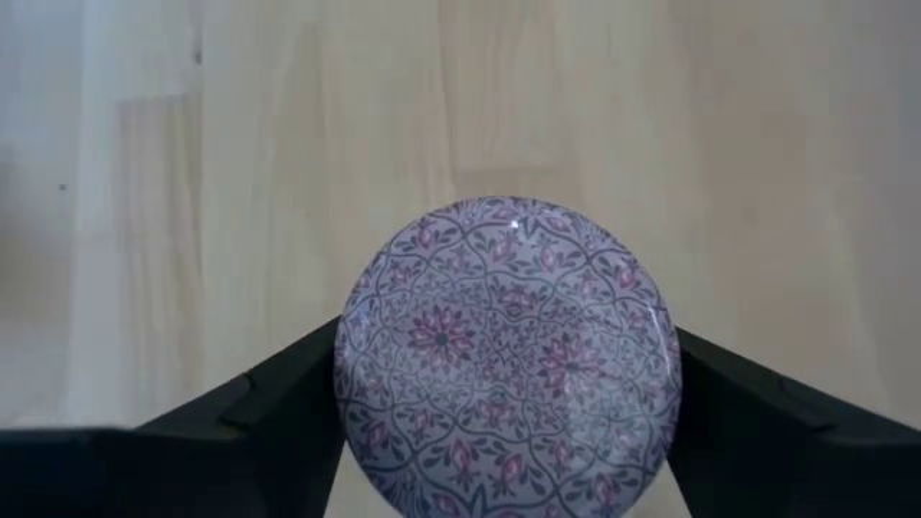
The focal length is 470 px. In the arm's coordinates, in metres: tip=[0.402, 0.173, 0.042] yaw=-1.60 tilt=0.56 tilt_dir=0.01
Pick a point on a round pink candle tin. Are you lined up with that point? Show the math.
Round pink candle tin: pixel (507, 353)
Where the gripper would land: (503, 334)
Gap right in the picture: about -0.002 m
Gap up in the picture: about -0.004 m
Picture right, in the arm's axes = (cos(yaw), sin(yaw)) = (cos(-1.60), sin(-1.60)) = (-0.029, -1.000)
Picture up, in the arm's axes = (-sin(yaw), cos(yaw)) = (1.000, -0.029)
Move = gap right * picture right + gap up * picture up = -0.002 * (-0.029, -1.000) + (-0.004) * (1.000, -0.029) = (-0.004, 0.002) m
Target = tip + move = (0.402, 0.173) + (-0.004, 0.002) = (0.398, 0.175) m
Distance to move = sqrt((-0.004)^2 + 0.002^2) = 0.004 m
Lined up (within 0.02 m)? 0.004 < 0.02, so yes
